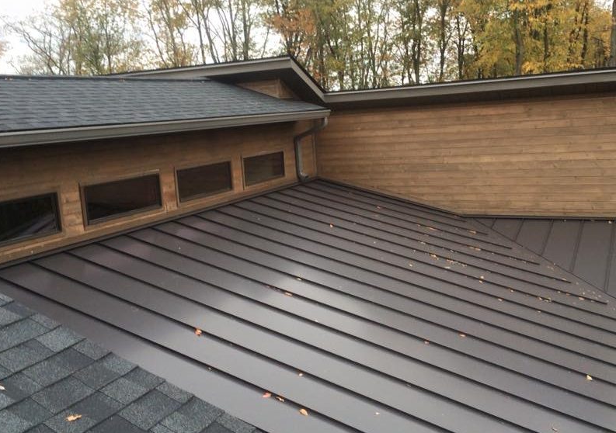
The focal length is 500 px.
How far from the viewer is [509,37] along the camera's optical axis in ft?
58.4

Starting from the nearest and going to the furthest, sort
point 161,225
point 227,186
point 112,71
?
point 161,225, point 227,186, point 112,71

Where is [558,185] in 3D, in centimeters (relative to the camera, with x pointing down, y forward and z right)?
(-55, 901, 447)

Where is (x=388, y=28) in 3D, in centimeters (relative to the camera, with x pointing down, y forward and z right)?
(-799, 2147, 339)

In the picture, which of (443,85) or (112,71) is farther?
(112,71)

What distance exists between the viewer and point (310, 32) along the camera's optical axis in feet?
71.0

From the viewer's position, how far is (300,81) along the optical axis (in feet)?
30.6

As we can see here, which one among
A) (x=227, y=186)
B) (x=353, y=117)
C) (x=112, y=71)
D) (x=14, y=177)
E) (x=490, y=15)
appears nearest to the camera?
(x=14, y=177)

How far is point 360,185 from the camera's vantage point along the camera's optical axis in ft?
34.1

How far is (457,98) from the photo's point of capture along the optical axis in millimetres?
9220

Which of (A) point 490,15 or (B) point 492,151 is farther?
(A) point 490,15

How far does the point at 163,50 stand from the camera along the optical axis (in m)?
26.2

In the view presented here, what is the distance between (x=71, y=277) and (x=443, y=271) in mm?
4569

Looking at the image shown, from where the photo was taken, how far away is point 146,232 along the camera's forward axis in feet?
21.3

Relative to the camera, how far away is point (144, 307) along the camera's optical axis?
190 inches

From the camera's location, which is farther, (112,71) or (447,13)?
(112,71)

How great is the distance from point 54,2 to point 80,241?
23.9 meters

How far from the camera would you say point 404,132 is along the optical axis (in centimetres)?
985

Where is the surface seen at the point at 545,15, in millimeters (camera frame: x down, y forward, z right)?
(-6493, 16328, 7658)

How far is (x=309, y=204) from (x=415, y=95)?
2884 millimetres

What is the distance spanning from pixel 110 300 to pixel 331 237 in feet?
11.2

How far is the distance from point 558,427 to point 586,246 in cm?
484

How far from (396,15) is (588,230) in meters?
15.4
